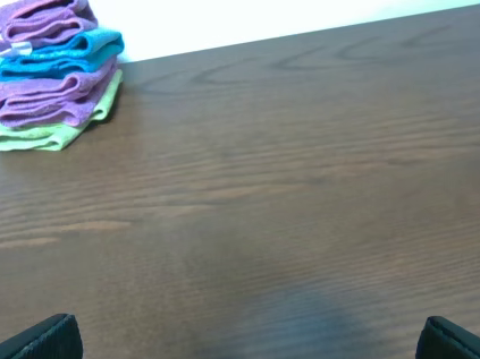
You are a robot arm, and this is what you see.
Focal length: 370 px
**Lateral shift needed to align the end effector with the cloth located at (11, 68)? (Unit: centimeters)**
Left: 25.6 cm.

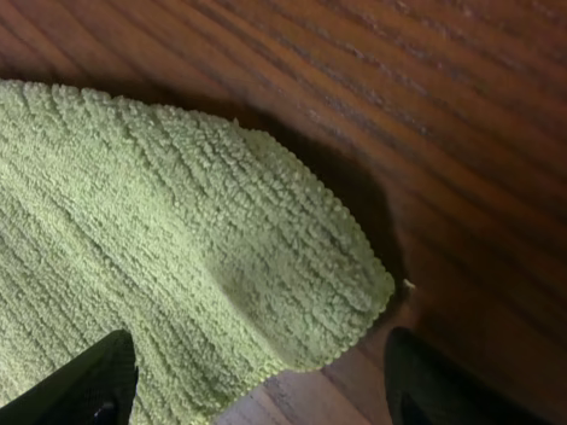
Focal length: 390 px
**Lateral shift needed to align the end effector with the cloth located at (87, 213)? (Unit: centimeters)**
Left: 5.5 cm.

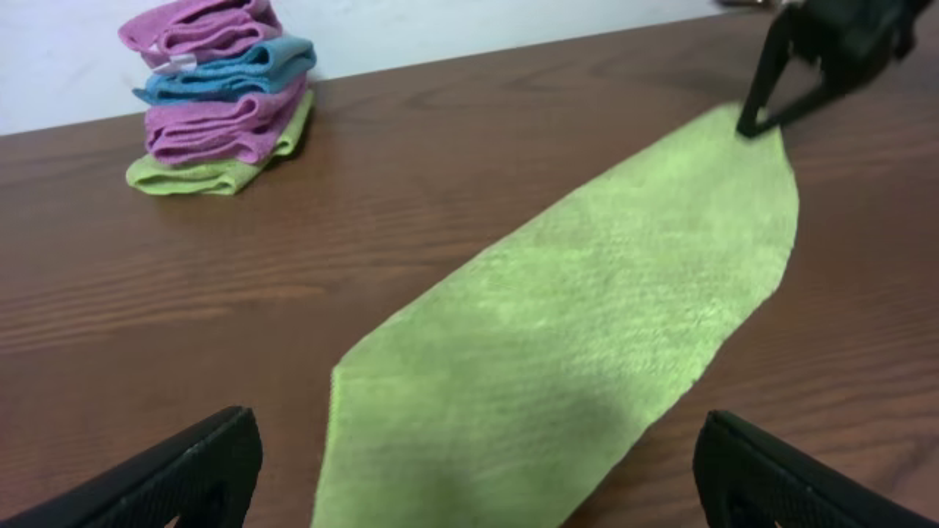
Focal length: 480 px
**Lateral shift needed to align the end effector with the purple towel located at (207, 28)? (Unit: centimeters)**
Left: 21.9 cm.

